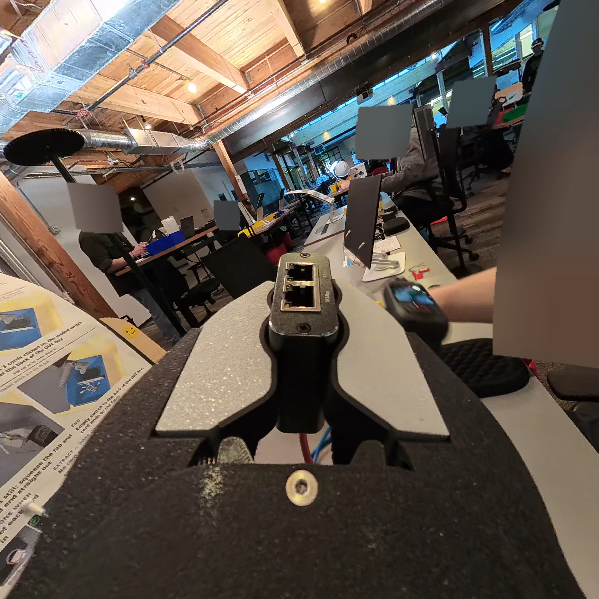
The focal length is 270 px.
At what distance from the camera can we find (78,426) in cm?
36.6

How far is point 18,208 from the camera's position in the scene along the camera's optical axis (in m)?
2.38

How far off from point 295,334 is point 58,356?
47.4 cm

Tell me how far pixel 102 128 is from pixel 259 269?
15.633 ft

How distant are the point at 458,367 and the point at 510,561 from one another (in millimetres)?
494

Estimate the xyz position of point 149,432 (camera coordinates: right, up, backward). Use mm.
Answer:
(-34, -31, -62)

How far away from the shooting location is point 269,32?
450.9cm

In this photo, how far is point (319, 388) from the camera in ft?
0.31

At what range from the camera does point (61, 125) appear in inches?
145.72

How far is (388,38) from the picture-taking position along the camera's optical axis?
4673 millimetres

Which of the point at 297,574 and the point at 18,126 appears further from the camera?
the point at 18,126

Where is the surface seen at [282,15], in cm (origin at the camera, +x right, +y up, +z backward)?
(-20.3, 369.6, -352.5)

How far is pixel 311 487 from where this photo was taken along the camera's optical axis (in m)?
0.05

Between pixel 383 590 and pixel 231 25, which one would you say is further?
pixel 231 25

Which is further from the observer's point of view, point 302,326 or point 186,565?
point 302,326

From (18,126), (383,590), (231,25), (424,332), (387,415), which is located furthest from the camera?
(231,25)

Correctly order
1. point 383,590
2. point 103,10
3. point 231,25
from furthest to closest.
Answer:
point 231,25 > point 103,10 > point 383,590

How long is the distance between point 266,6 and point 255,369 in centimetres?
562.6

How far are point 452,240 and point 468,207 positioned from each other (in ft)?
4.19

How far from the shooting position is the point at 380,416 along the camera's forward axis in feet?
0.21

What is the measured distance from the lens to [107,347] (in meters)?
0.45

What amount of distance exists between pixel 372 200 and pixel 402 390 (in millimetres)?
878

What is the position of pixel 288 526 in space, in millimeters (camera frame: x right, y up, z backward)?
(-2, -38, -44)
